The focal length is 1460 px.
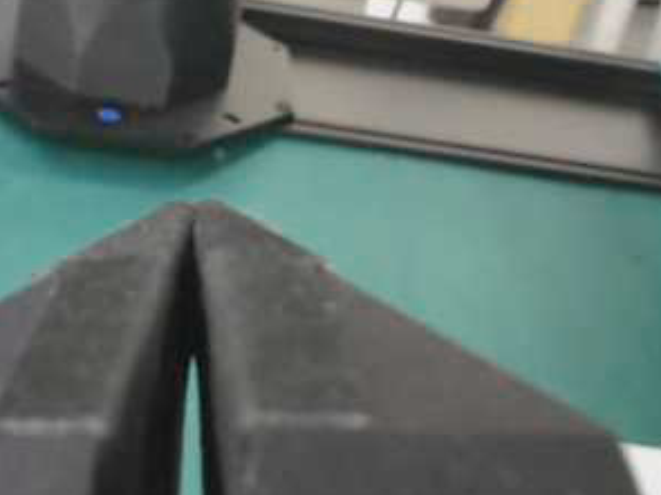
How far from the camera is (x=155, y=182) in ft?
2.480

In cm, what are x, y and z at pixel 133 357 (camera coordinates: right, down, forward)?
(-1.4, 0.8, 10.3)

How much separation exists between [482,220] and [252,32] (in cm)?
19.9

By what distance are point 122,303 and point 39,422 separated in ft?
0.093

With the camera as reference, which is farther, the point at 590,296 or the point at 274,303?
the point at 590,296

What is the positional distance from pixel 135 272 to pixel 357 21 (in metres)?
0.843

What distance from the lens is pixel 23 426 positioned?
0.090 metres

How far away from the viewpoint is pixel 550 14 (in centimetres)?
280.8

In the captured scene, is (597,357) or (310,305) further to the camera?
(597,357)

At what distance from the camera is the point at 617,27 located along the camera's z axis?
291.3cm

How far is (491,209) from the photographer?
81.9cm

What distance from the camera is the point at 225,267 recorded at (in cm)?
13.0

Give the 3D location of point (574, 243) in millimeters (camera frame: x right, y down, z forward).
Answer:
(132, -3, 807)

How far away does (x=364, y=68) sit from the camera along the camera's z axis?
928 millimetres

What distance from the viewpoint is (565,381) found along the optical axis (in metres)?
0.689

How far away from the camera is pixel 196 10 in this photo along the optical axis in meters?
0.763

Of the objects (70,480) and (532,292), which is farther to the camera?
(532,292)

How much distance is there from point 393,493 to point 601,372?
24.89 inches

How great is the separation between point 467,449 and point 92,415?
2.3cm

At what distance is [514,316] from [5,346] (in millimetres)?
631

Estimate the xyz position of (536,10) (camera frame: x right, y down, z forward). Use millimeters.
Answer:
(390, -452, 2799)

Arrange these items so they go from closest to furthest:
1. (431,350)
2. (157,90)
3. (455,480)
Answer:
(455,480), (431,350), (157,90)

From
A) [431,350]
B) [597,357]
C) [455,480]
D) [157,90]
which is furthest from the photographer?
[157,90]
